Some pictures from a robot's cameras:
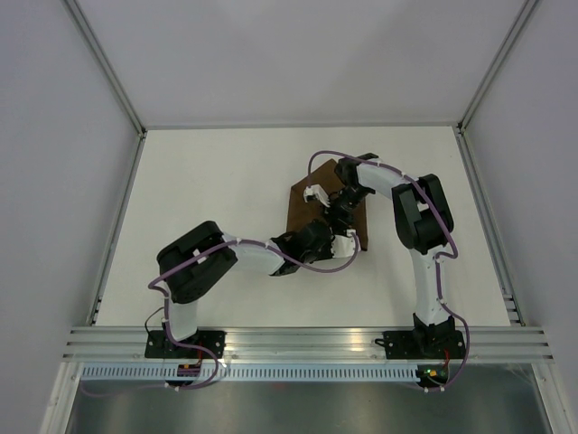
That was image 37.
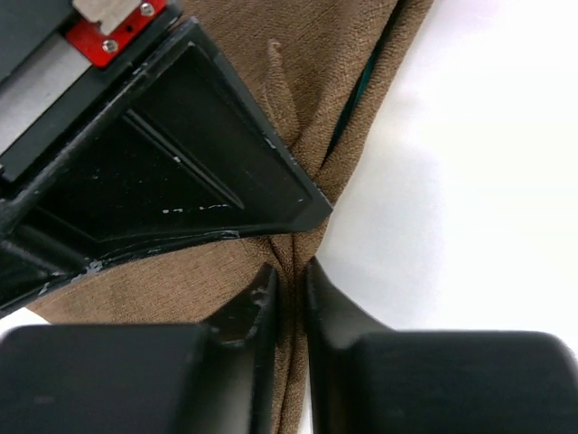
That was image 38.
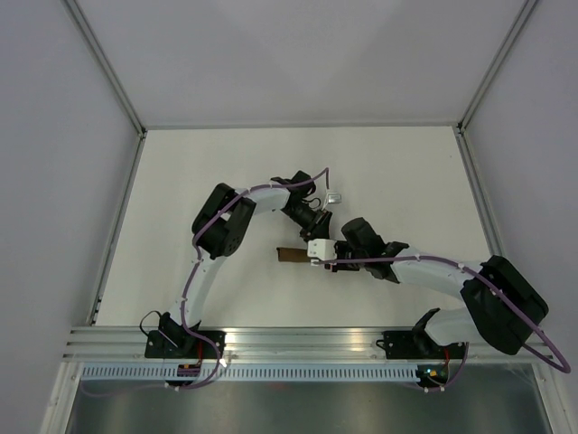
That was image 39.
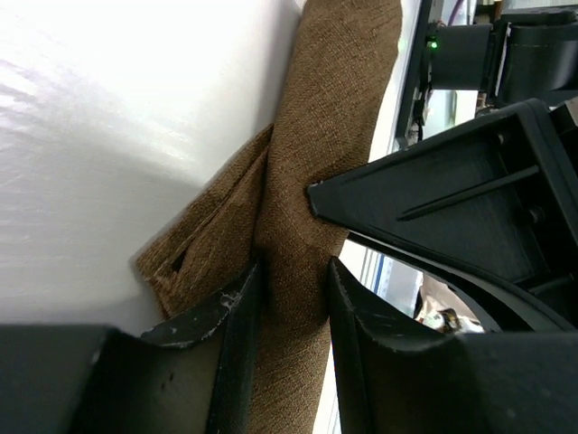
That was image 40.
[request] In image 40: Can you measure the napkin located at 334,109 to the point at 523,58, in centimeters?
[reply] Approx. 26.8 cm.
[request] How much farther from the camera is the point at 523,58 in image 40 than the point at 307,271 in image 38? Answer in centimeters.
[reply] 17.6 cm.
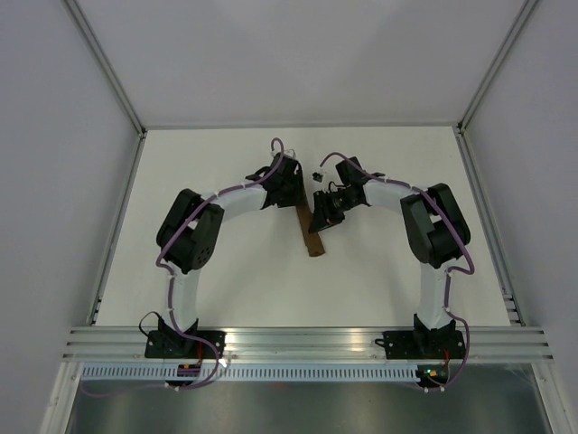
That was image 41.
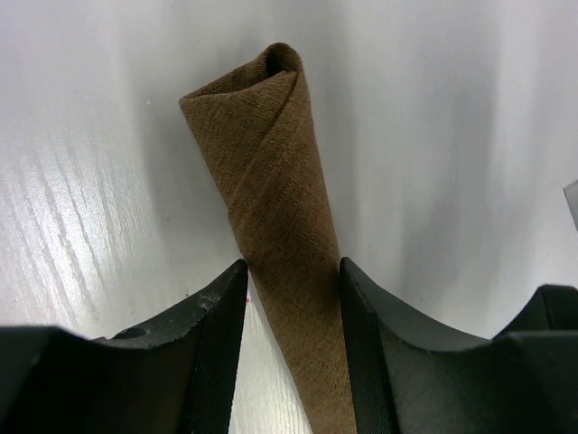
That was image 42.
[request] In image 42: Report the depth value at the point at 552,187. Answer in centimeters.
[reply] Approx. 22.9 cm.
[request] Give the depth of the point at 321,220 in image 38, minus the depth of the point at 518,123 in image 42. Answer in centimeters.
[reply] -7.9 cm.
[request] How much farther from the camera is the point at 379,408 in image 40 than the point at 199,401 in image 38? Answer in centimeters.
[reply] 2.3 cm.
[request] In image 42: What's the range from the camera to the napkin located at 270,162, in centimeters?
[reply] Approx. 12.9 cm.
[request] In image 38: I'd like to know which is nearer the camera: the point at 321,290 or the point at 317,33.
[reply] The point at 321,290.
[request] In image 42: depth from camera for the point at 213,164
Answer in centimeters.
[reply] Approx. 13.6 cm.
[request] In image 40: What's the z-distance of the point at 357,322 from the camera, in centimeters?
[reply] Approx. 8.1 cm.
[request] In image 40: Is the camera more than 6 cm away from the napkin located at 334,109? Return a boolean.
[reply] True
